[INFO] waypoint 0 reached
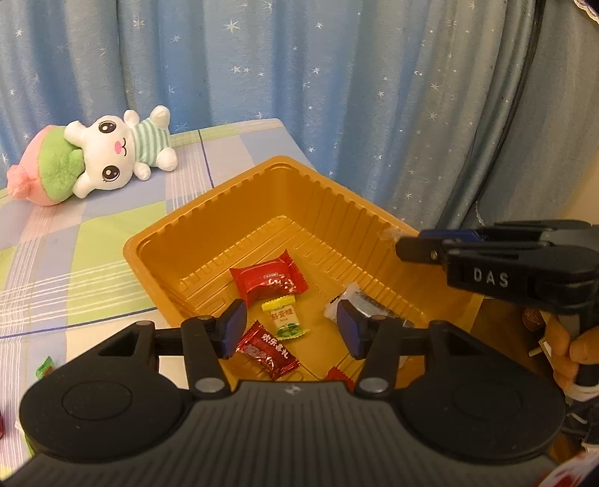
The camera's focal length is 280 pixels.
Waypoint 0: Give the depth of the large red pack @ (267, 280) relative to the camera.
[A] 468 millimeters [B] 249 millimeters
B
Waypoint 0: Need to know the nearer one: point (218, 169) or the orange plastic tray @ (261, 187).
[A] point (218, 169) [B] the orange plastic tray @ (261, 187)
B
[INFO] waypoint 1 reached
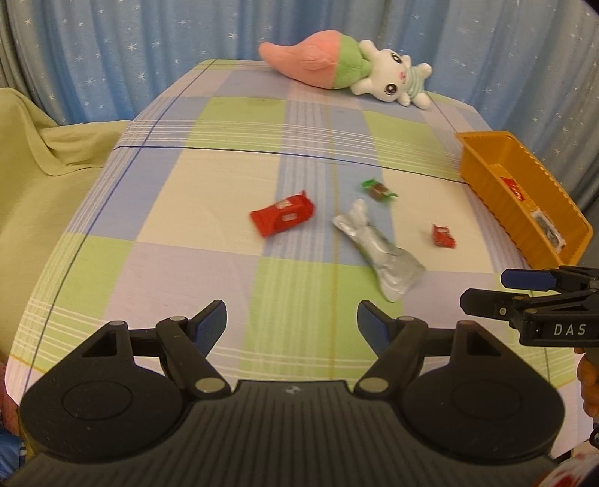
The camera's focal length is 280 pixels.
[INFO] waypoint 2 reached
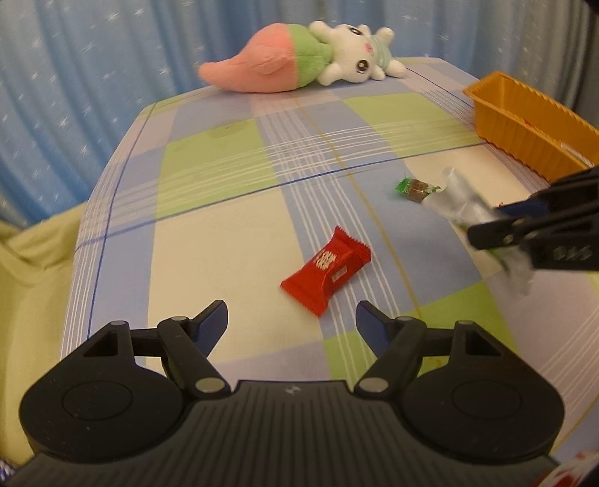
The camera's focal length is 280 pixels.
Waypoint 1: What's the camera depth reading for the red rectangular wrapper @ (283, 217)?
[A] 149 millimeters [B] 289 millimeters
B
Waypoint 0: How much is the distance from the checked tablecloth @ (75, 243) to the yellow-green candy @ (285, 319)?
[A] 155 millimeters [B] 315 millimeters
B
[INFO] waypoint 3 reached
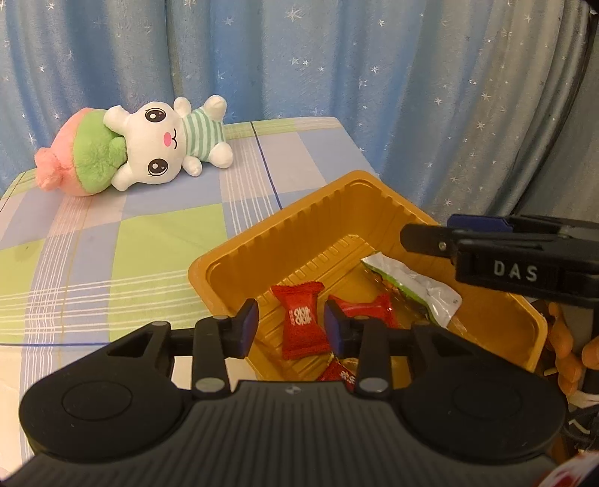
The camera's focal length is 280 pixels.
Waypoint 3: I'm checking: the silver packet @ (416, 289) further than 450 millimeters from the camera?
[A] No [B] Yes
A
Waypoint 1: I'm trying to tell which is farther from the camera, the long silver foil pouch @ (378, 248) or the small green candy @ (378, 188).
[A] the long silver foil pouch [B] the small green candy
B
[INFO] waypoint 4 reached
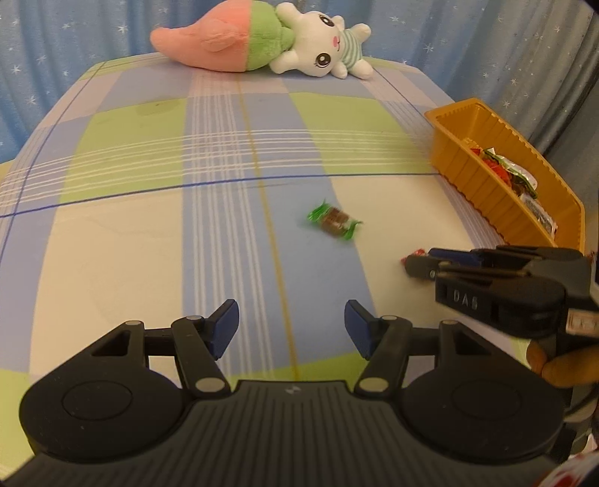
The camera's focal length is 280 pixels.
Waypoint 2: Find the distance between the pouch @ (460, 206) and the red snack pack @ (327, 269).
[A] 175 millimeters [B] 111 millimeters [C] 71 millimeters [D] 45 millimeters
B
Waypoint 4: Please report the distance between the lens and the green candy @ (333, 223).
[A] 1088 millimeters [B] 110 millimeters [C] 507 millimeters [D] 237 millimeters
D
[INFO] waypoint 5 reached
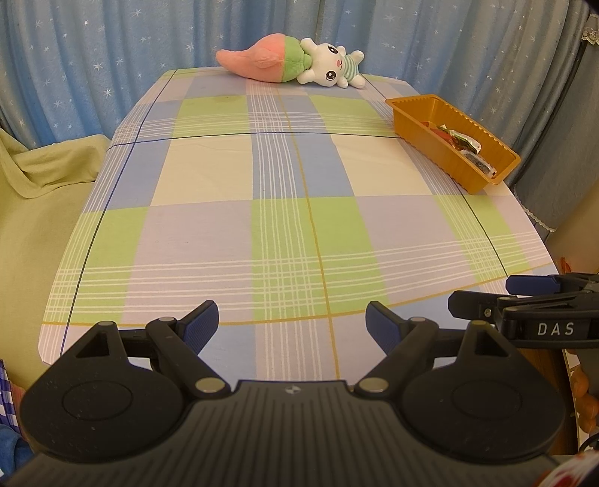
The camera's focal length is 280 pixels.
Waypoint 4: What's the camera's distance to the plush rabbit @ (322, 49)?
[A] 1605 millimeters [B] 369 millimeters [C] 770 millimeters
B
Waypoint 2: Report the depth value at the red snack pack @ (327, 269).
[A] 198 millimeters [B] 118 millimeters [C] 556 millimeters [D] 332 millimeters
A
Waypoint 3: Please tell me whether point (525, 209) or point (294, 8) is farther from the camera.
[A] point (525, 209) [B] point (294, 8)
A
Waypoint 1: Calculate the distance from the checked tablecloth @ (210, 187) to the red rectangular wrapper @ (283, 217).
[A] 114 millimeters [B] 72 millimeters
A
